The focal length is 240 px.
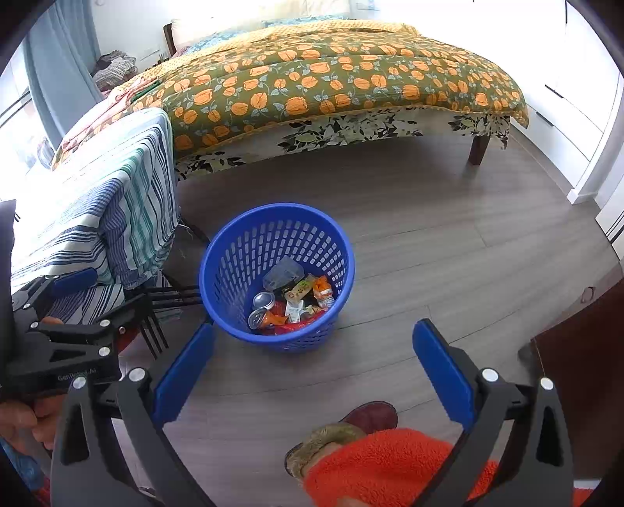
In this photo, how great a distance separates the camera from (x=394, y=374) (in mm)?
489

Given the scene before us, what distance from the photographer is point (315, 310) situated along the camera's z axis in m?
0.514

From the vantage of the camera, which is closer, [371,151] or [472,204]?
[472,204]

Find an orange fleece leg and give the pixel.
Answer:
[386, 464]

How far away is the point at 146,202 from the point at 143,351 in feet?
1.700

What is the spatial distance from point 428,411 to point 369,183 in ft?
2.421

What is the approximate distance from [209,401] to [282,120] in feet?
2.347

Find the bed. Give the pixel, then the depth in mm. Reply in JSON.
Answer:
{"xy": [332, 78], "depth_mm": 454}

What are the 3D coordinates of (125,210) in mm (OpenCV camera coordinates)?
(-272, -71, 267)

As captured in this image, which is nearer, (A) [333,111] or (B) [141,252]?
(B) [141,252]

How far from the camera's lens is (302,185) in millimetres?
833

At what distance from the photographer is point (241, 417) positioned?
467 mm

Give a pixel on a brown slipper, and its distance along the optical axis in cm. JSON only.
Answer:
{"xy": [351, 425], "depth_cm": 38.4}

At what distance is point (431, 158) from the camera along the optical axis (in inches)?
34.65

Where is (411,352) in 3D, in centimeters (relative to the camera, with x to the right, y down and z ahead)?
(24.0, 22.6, 51.2)

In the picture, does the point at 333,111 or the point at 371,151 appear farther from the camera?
the point at 371,151

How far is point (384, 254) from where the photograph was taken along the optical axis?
2.155 feet

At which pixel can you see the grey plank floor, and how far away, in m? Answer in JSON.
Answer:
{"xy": [449, 242], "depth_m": 0.655}

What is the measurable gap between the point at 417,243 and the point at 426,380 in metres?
0.387

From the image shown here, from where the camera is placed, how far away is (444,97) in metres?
0.475

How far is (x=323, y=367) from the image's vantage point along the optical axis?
52.0cm

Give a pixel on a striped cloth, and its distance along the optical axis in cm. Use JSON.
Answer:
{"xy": [117, 218], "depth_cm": 25.8}
